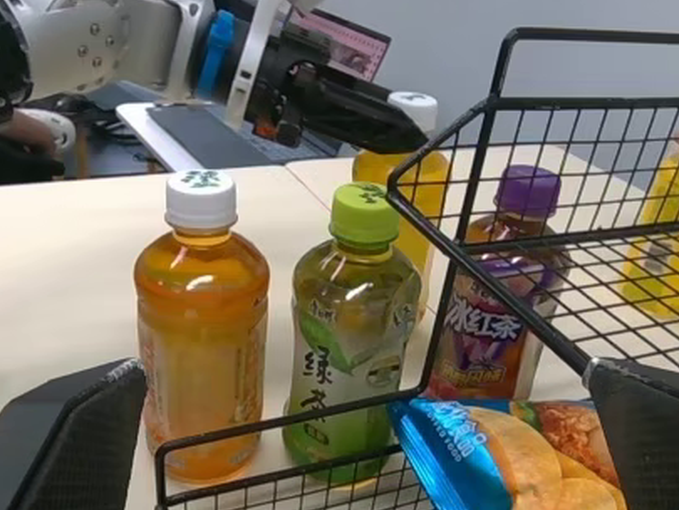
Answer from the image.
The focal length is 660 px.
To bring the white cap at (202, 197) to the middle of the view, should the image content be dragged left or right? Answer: right
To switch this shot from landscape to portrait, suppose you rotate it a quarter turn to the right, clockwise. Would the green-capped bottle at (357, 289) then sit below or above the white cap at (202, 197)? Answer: below
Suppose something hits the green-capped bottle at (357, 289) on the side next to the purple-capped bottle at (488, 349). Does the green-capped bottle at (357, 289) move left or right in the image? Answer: left
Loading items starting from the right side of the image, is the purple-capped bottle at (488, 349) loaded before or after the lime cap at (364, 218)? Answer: before
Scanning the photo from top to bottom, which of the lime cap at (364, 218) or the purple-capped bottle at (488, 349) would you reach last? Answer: the purple-capped bottle
